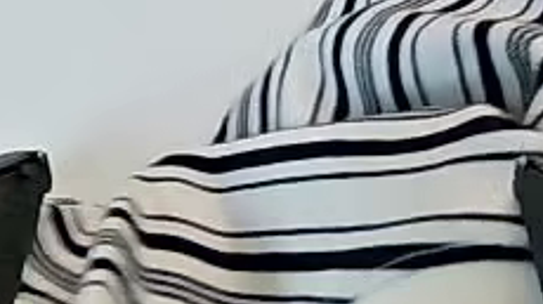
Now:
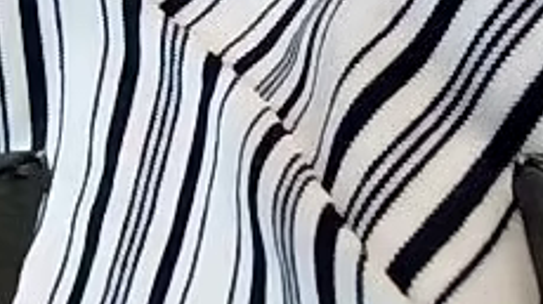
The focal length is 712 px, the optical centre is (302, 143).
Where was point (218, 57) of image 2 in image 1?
moved
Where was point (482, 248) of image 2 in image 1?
moved
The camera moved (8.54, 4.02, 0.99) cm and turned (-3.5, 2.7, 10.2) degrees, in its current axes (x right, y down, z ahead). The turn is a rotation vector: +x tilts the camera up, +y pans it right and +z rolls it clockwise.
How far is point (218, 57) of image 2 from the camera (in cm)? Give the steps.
In image 1: it moved, so can't triangulate
Estimated depth ≈ 13.2 cm
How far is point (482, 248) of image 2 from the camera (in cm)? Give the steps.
In image 1: it moved, so can't triangulate
Estimated depth ≈ 9.2 cm
